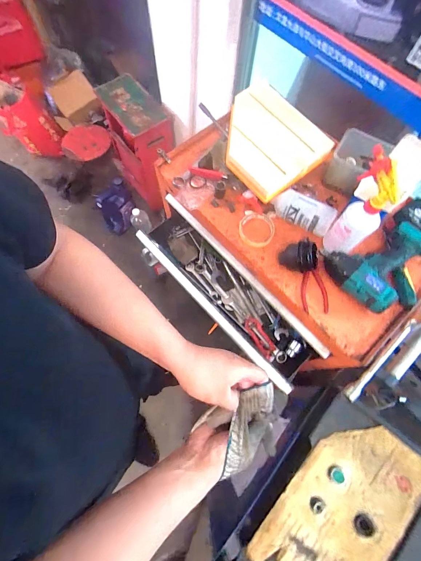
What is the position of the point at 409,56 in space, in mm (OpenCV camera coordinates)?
(388, -438, 538)

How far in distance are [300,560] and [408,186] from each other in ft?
2.518

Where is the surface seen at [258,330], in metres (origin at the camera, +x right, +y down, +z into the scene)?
(0.146, 0.152, 0.834)

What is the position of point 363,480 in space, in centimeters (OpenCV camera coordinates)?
(31.0, 40.6, 55.8)

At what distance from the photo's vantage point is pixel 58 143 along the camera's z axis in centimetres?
192.3

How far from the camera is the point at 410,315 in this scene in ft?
1.944

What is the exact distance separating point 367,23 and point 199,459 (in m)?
0.856

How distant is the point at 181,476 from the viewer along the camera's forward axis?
0.388 m

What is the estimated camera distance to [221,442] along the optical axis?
41.4cm

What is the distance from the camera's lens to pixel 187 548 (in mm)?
1210

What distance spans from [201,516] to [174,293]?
1.077 m

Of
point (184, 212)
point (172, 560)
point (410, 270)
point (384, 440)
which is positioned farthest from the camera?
point (172, 560)

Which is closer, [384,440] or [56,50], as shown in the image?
[384,440]

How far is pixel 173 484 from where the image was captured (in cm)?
38.2

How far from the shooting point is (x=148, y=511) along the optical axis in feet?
1.185

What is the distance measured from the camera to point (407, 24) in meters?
0.514

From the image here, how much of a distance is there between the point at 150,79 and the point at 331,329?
237.6 centimetres

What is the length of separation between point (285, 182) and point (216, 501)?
0.808 meters

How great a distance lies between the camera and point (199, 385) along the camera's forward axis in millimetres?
404

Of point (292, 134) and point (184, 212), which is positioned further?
point (184, 212)

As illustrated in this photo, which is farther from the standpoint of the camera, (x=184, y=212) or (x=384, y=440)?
(x=184, y=212)

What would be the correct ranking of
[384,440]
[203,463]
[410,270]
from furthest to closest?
[410,270]
[384,440]
[203,463]

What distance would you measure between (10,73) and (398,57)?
2.272m
